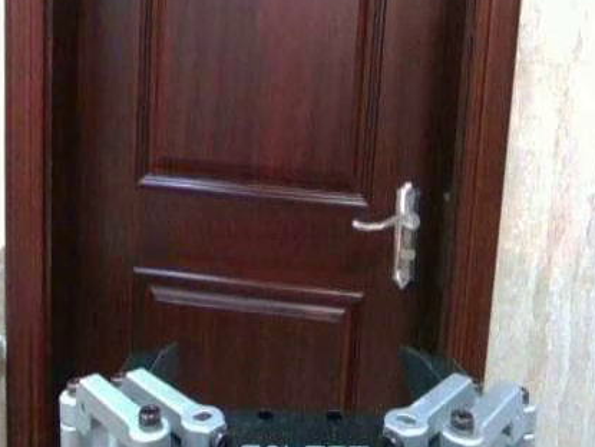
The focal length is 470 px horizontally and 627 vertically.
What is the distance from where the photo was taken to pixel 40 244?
2.497ft

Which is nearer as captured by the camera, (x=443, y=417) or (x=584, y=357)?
(x=443, y=417)

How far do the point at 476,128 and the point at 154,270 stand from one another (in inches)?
23.44

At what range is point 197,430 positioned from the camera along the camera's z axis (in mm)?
126

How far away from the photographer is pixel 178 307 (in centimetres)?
87.7

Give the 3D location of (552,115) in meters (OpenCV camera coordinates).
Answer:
(0.398, -0.128, 0.745)

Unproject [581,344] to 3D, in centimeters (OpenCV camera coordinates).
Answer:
(45.6, 14.6, 78.1)

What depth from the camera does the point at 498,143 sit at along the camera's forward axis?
28.65 inches

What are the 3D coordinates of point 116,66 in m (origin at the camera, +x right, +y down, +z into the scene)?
(-0.338, -0.220, 0.832)

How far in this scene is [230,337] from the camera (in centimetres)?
88.2

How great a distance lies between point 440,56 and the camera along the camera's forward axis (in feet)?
2.707

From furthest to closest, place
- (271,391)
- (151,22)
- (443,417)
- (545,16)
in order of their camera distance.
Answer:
(271,391)
(151,22)
(545,16)
(443,417)

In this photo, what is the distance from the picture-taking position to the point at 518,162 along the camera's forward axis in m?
0.753

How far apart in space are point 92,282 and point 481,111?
0.728 metres

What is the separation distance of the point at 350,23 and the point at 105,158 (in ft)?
1.611

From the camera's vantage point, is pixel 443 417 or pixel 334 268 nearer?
pixel 443 417

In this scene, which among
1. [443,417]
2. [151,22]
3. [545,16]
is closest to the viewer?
[443,417]

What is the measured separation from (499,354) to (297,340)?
345 mm

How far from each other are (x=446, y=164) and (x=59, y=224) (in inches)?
26.82

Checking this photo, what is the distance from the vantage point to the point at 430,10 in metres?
0.820

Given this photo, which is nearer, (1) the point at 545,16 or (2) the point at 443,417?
(2) the point at 443,417

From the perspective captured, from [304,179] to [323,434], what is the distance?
0.723 meters

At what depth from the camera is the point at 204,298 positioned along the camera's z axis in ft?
2.868
